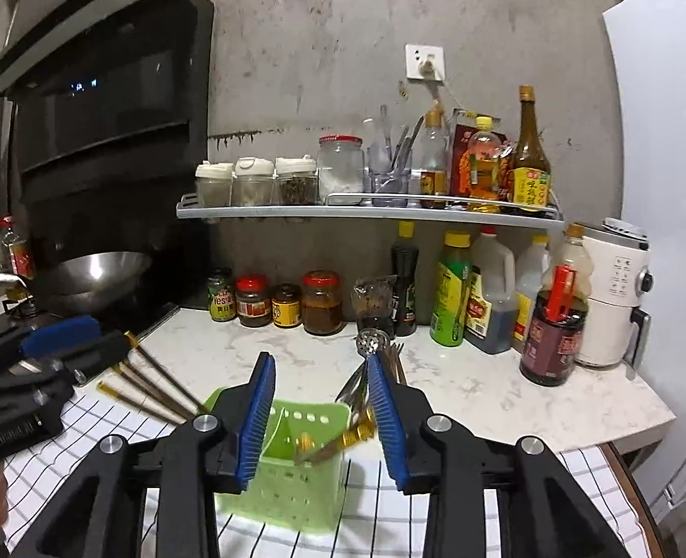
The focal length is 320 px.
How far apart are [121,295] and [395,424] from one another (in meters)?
0.749

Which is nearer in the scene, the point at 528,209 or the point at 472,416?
the point at 472,416

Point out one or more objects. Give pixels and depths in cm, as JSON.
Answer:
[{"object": "marble counter", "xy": [472, 385], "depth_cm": 53.7}, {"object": "green perforated utensil holder", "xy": [287, 465], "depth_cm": 23.1}]

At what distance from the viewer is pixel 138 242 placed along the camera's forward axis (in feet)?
2.497

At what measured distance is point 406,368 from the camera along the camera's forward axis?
598mm

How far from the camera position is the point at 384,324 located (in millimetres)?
698

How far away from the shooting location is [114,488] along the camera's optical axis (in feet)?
0.145

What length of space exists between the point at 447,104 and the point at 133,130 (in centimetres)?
77.2

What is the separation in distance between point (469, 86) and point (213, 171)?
0.600 meters

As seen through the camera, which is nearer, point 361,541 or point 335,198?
point 361,541

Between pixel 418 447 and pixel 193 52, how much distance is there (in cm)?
84.4

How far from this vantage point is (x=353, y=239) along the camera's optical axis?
0.725 metres

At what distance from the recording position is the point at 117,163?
2.231ft

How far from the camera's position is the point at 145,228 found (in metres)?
0.745

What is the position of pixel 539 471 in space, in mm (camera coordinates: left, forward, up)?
(-46, 54, -44)

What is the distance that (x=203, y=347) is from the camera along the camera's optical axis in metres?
0.642

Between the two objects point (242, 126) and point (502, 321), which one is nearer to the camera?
point (502, 321)

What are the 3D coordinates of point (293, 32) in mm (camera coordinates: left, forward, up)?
(105, 588, 584)
